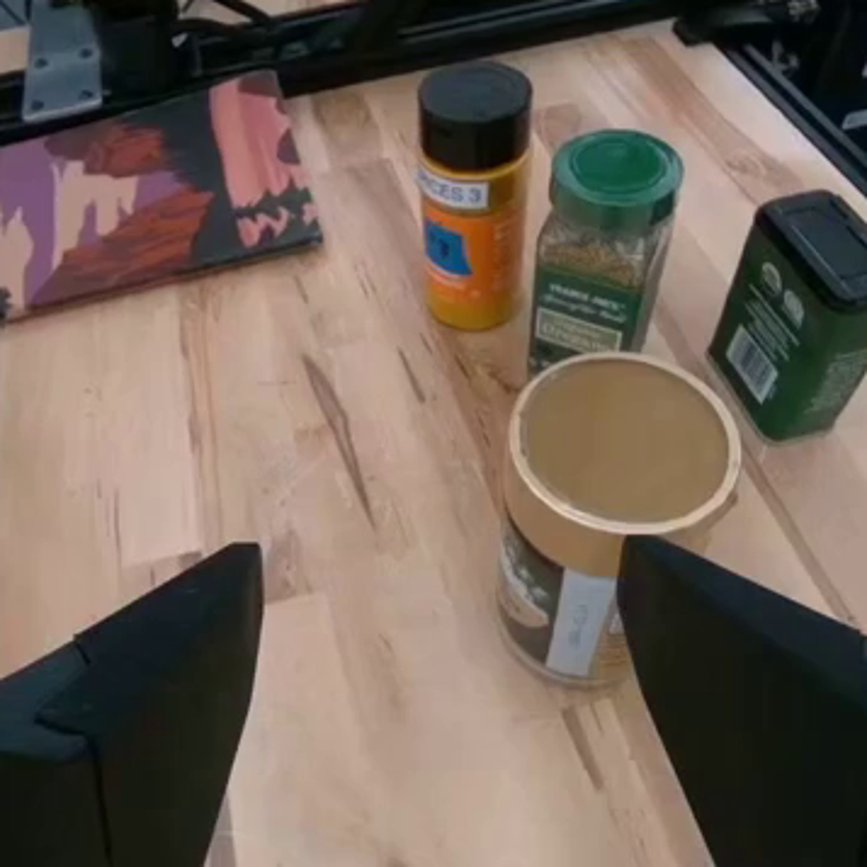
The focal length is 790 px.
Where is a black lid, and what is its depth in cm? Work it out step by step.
Pixel: (474, 98)
Opposite edges: (421, 115), (528, 115)
Size in the image = 528 - 421 = 107 px
Actual size ~ 4.0 cm
Distance from the camera = focal length * actual size / size in the image = 790 * 4.0 / 107 = 29.5 cm
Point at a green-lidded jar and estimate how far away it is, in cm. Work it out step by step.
Pixel: (603, 239)
Opposite edges: (537, 244), (661, 268)
Size in the image = sqrt((661 - 537)**2 + (268 - 244)**2) = 126 px
Actual size ~ 4.5 cm
Distance from the camera = focal length * actual size / size in the image = 790 * 4.5 / 126 = 28.2 cm
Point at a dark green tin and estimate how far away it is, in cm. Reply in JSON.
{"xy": [824, 282], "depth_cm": 26.6}
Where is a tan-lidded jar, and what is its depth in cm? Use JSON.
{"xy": [625, 443], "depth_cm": 21.1}
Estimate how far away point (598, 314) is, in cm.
30.0
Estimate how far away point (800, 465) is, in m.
0.317
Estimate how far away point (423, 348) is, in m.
0.372
